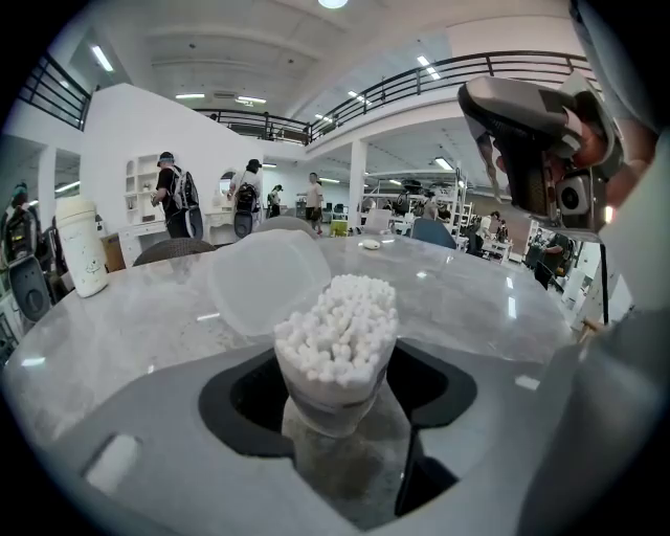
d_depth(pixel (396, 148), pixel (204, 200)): 119 centimeters.
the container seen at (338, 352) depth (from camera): 8 centimeters.
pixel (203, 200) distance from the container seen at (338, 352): 346 centimeters.
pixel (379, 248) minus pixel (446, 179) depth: -172 centimeters.
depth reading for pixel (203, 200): 224 centimeters.
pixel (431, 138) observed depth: 253 centimeters.
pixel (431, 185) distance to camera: 208 centimeters.
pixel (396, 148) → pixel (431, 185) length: 227 centimeters.
